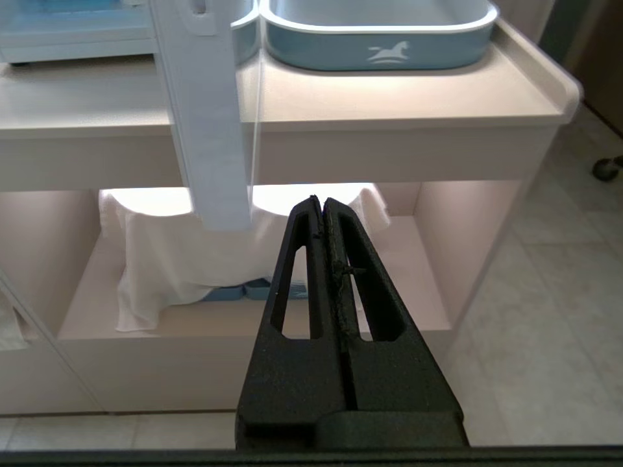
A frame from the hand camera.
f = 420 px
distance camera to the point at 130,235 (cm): 77
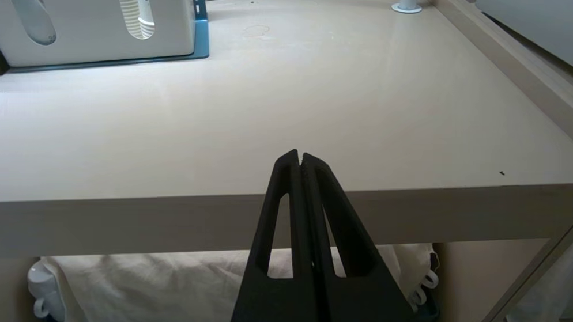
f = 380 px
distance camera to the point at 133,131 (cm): 43
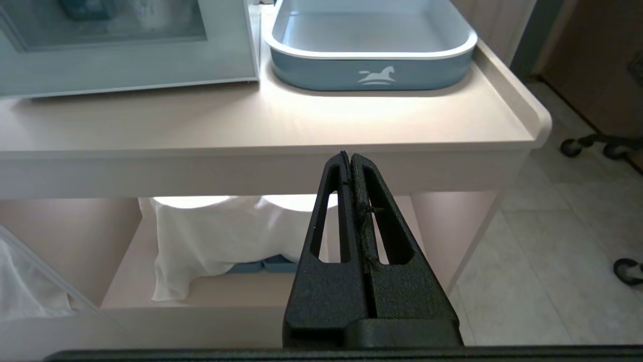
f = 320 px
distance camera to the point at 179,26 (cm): 46
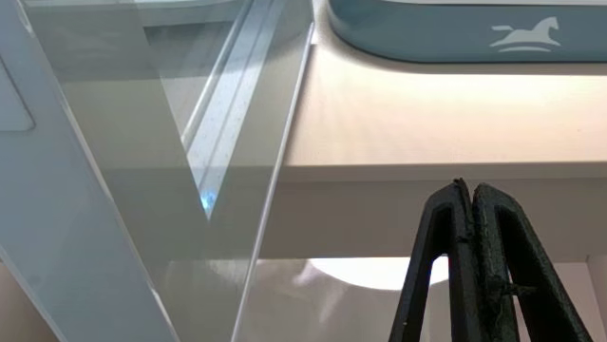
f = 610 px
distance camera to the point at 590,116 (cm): 43
